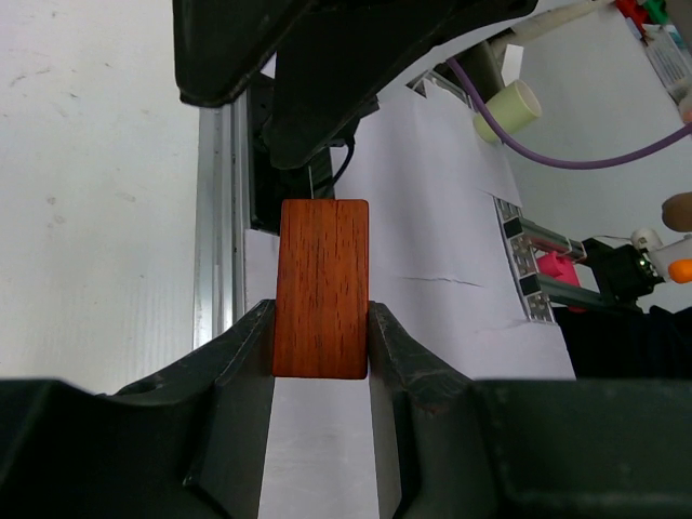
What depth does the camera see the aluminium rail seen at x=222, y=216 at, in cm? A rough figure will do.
39 cm.
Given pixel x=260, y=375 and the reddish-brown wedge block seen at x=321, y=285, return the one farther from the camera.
The reddish-brown wedge block seen at x=321, y=285.
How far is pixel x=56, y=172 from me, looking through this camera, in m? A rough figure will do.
0.31 m.
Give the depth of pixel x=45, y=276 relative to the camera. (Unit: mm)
282 mm.
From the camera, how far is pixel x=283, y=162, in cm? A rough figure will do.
17 cm.
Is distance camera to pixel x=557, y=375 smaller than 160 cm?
Yep.
